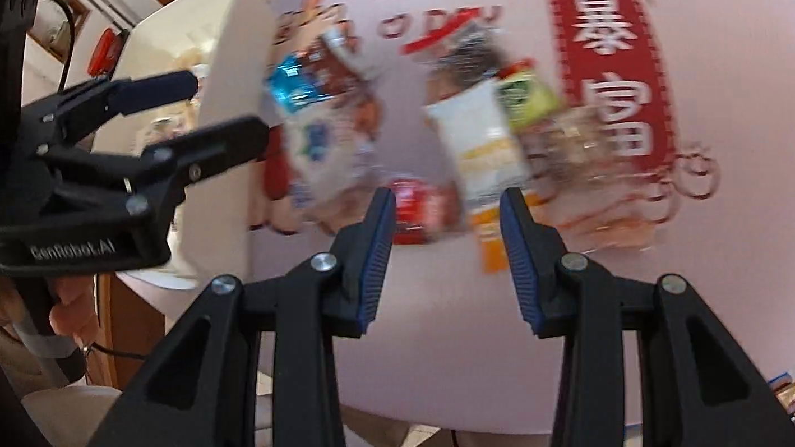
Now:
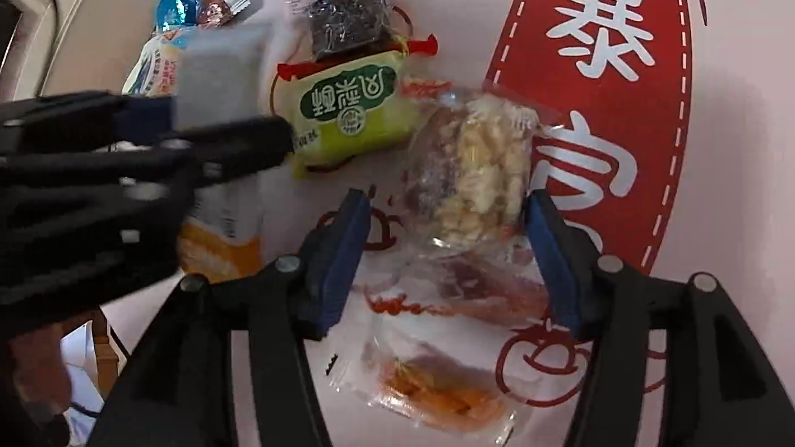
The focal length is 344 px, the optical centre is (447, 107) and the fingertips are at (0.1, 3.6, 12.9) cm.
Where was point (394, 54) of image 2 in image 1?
[519, 72]
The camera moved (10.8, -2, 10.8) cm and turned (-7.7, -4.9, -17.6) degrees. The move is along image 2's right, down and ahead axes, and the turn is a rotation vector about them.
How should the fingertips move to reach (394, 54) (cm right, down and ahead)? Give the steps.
In image 1: (519, 72)
Lens distortion: small
Corrected for the turn = (519, 72) rotated by (7.7, 4.9, 17.6) degrees = (566, 53)
Shift in x = 566 - 394 = 172 px
Pixels from centre = 566 - 447 = 119 px
Depth = (focal length * move right - pixels from centre * move ahead) / shift = (344 * 10.8 - 119 * 10.8) / 172 = (3715.2 - 1285.2) / 172 = 2430 / 172 = 14.1 cm
Right of the camera = (x - centre x) * depth / focal length = (394 - 447) * 14.1 / 344 = -2.2 cm
Down from the camera = (y - centre y) * depth / focal length = (54 - 107) * 14.1 / 344 = -2.2 cm
Offset = (right, down, depth) - fingertips = (-2.2, -2.2, 14.1) - (0.1, 3.6, 12.9) = (-2.3, -5.8, 1.2) cm
Between the fingers? no
